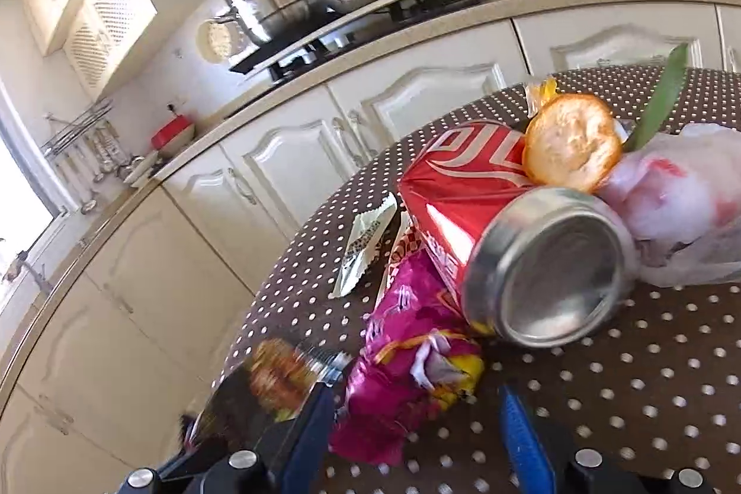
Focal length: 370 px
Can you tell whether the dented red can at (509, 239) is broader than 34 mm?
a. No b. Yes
b
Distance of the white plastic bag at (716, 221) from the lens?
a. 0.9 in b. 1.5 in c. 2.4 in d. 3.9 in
d
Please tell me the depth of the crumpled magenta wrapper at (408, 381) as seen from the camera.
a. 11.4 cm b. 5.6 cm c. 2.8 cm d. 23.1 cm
a
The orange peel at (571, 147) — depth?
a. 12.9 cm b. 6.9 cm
a
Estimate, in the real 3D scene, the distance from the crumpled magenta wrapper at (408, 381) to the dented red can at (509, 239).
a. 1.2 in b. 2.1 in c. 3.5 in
b
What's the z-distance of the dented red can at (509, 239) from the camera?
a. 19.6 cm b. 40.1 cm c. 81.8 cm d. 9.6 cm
d
